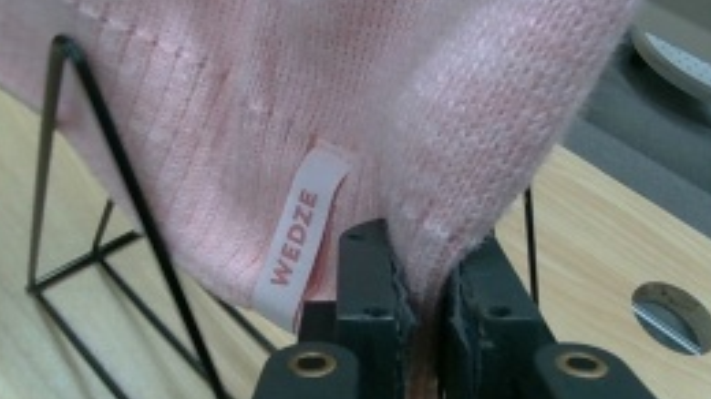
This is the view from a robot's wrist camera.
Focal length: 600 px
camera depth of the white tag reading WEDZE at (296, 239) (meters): 0.13
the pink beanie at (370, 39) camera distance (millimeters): 108
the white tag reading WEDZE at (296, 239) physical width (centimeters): 1
